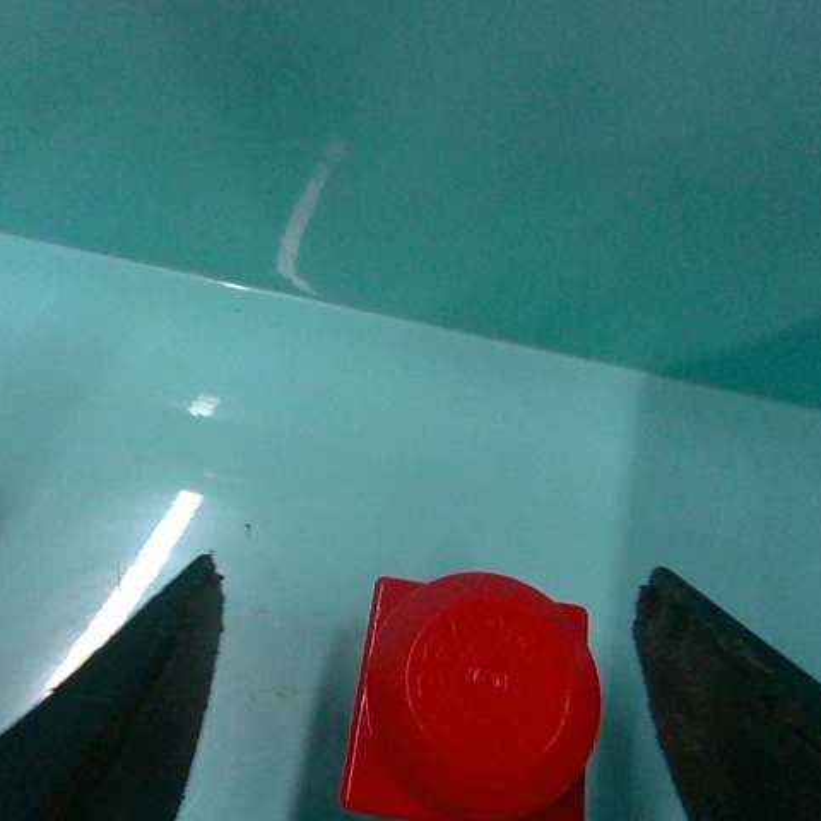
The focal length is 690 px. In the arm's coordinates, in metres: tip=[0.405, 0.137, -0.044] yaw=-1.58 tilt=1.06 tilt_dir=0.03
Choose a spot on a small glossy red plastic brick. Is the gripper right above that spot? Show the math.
Small glossy red plastic brick: pixel (474, 702)
Spot straight below the gripper: (422, 584)
Gap right in the picture: about 0.005 m
Gap up in the picture: about -0.019 m
Picture right, in the arm's axes = (cos(yaw), sin(yaw)) = (cos(-1.58), sin(-1.58)) = (-0.009, -1.000)
Picture up, in the arm's axes = (-sin(yaw), cos(yaw)) = (1.000, -0.009)
Move = gap right * picture right + gap up * picture up = 0.005 * (-0.009, -1.000) + (-0.019) * (1.000, -0.009) = (-0.019, -0.005) m
Goal = tip + move = (0.405, 0.137) + (-0.019, -0.005) = (0.386, 0.132) m
Distance to move = sqrt((-0.019)^2 + (-0.005)^2) = 0.01965 m
Lined up (within 0.02 m)? 0.01965 < 0.02, so yes
